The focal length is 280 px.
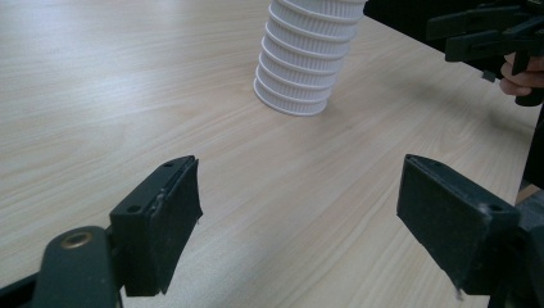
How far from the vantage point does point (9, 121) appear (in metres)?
0.188

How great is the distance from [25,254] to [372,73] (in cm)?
38.9

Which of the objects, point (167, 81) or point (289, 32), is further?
point (167, 81)

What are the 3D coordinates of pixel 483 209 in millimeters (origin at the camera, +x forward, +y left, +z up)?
(65, -50, -13)

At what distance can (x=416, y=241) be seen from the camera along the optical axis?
0.190m

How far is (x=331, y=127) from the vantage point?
0.874 feet

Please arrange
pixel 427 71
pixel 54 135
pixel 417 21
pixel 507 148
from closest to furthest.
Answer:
pixel 54 135
pixel 507 148
pixel 427 71
pixel 417 21

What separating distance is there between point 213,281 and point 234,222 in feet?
0.121

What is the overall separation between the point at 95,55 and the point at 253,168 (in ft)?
0.647

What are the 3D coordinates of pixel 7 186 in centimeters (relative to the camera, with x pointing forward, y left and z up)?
(15.6, 15.0, -1.8)

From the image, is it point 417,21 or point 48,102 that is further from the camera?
point 417,21

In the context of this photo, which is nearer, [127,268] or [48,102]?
[127,268]

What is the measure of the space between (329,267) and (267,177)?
0.073 m

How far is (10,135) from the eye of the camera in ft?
0.594

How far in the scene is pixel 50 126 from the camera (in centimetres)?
19.3

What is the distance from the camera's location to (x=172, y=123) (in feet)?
0.729

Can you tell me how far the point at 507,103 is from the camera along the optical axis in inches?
16.19

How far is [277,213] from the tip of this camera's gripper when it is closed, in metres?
0.077

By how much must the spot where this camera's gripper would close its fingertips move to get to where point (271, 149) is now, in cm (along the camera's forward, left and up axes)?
(11.2, 1.0, 1.1)

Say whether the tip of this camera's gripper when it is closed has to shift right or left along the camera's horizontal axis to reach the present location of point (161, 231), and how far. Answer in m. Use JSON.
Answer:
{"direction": "left", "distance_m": 0.037}

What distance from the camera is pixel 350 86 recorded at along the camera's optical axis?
337mm

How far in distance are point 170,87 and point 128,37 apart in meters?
0.105

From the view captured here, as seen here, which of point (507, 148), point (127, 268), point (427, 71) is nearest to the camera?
point (127, 268)

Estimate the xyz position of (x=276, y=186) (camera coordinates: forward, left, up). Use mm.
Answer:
(199, -3, -23)

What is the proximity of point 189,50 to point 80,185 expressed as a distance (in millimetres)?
201

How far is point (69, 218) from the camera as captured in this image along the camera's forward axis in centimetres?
15.1

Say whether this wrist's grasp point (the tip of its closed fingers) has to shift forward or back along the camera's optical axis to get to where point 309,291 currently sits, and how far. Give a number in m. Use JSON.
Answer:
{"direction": "forward", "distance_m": 0.037}
